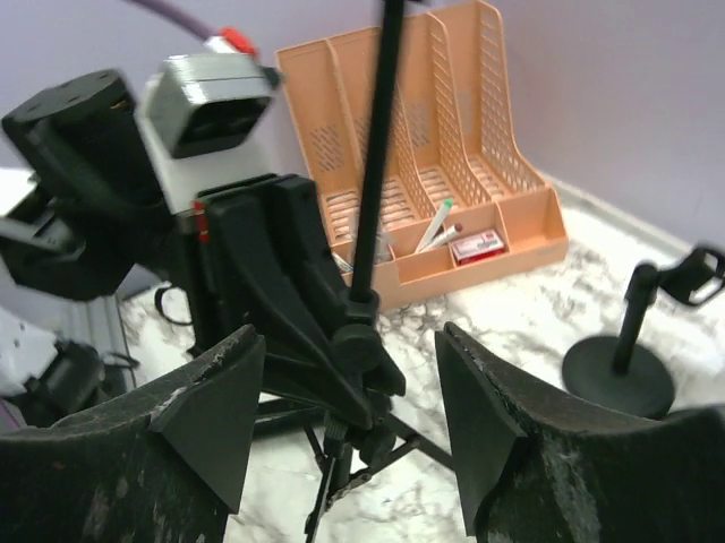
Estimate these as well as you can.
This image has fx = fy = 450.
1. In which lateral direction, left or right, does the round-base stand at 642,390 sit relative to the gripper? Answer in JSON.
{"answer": "right"}
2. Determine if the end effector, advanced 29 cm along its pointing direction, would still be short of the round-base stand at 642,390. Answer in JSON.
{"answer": false}
